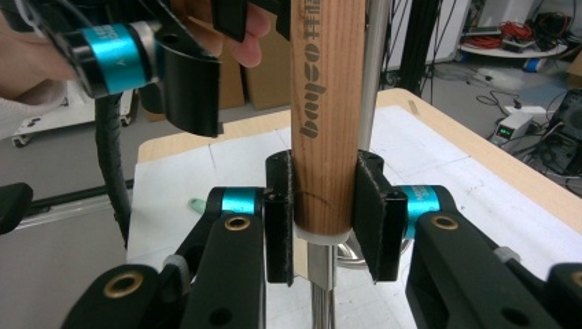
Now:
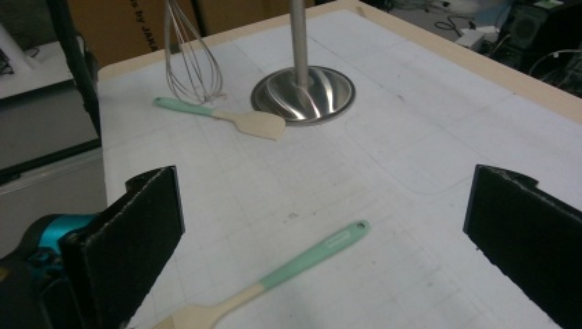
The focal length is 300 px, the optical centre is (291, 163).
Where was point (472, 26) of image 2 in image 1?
[518, 105]
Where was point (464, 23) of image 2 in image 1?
[508, 101]
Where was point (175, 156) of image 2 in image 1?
hidden
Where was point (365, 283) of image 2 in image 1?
out of view
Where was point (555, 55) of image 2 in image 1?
out of view
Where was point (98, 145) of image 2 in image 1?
[127, 187]
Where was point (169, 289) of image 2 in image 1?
out of view
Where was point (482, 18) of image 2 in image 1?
[527, 96]
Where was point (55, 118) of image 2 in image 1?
[94, 153]
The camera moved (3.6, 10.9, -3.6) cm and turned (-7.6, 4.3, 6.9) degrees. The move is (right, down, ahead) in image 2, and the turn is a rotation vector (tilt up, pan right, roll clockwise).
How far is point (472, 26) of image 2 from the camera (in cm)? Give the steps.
Same point in image 1: (518, 105)
Lens distortion: small
Without the rotation = (518, 105) rotated by (7.6, -4.3, -6.9) degrees = (482, 41)
Parallax in y = 41 - 26 = 15 px
Pixels from centre = 41 - 163 = -122 px
Depth = (focal length · move down - pixels from centre · move ahead) / parallax = (300 · 10.9 - (-122) · (-3.6)) / 15 = (3270 - 439.2) / 15 = 2830.8 / 15 = 188.7 cm
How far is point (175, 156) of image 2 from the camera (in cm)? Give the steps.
Same point in image 1: hidden, so can't triangulate
Depth ≈ 35.5 cm
